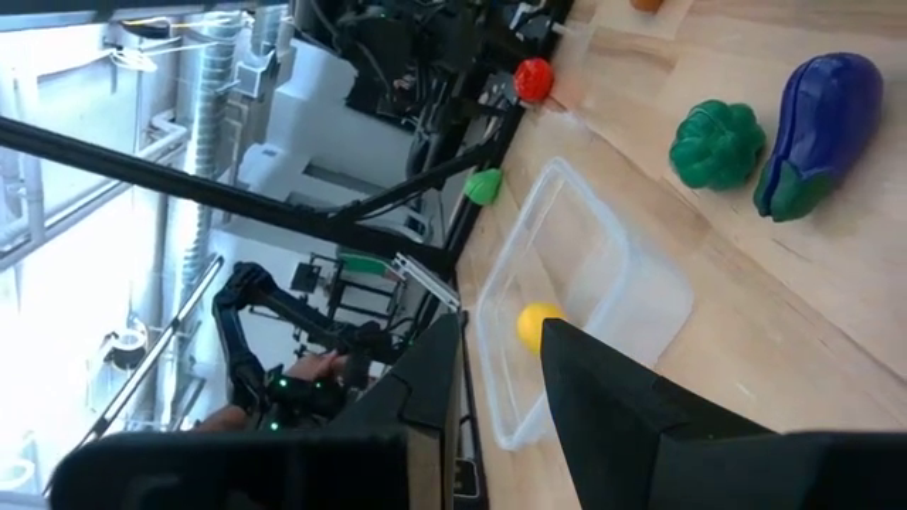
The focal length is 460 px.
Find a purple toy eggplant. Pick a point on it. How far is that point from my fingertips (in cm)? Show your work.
Where the fingertips would meet: at (494, 336), depth ≈ 10.9 cm
Purple toy eggplant: at (832, 91), depth ≈ 19.4 cm
Forward = object depth - fingertip depth = 19.4 - 10.9 = 8.5 cm
Right of the fingertips ≈ 15.3 cm
Down from the fingertips ≈ -9.0 cm
Total distance = √(forward² + right² + down²) = √(8.5² + 15.3² + (-9.0)²) = 19.7 cm
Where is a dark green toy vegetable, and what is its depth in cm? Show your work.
Location: (719, 140)
Opposite edges: (711, 187), (724, 102)
Size in the image = √((724 - 711)² + (187 - 102)²) = 86 px
Physical size ≈ 4.6 cm
Depth = focal length × physical size / size in the image = 460 × 4.6 / 86 = 24.6 cm
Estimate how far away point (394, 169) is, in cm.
512.2
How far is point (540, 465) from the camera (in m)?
0.382
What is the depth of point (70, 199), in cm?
295.8
